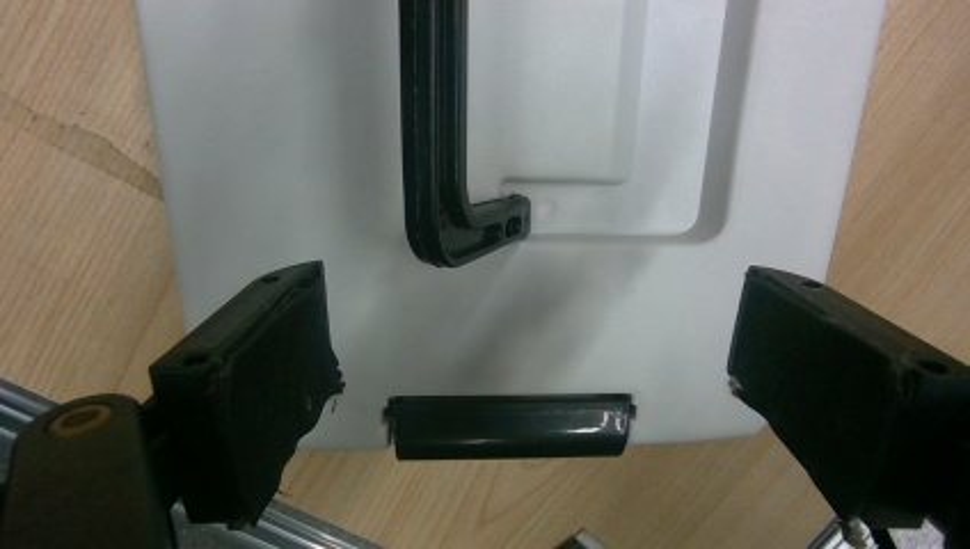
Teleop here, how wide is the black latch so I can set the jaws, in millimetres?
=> About 18 millimeters, judging by the image.
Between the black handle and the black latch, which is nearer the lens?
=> The black handle is the nearer one.
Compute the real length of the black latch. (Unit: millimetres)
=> About 68 millimeters, I think.
